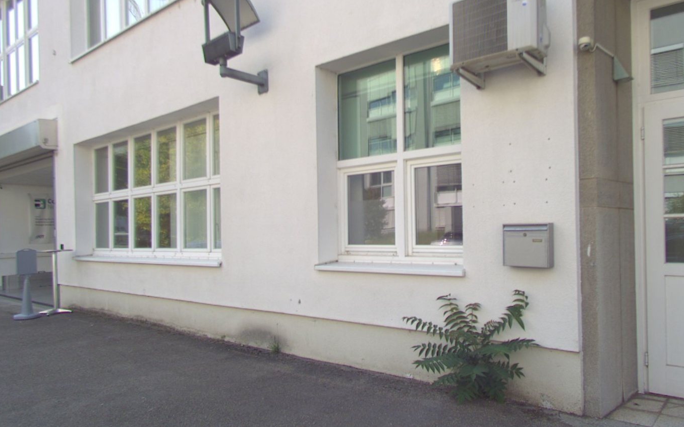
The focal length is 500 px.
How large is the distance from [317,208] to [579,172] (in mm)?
2675

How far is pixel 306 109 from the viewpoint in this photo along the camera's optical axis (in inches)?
216

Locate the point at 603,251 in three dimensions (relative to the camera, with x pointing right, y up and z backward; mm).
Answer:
(1868, -261, -3511)

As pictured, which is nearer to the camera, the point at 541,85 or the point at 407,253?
the point at 541,85

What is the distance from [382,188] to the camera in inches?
286

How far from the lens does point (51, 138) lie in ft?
33.9

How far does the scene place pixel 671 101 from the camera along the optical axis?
155 inches

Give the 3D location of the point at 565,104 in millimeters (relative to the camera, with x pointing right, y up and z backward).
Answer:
(1639, 781, -3645)

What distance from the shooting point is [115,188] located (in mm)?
9509

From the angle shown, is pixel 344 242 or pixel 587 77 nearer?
pixel 587 77

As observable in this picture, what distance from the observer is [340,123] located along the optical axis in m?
5.60

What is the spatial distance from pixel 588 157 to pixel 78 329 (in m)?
9.41

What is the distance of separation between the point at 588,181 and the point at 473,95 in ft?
3.79

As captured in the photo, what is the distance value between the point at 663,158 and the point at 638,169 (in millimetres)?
189

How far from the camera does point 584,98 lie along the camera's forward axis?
3624 mm

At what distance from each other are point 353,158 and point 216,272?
7.87ft

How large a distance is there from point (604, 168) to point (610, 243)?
0.53m

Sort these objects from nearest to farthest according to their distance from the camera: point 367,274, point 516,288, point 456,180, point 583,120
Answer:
point 583,120 < point 516,288 < point 367,274 < point 456,180

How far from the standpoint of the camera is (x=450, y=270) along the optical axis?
456 centimetres

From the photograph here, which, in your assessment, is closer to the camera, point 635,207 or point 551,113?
point 551,113

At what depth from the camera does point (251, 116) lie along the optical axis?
6.15 metres

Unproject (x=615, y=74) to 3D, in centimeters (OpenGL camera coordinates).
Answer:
(203, 100, -367)

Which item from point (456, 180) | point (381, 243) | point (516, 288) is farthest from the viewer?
point (456, 180)
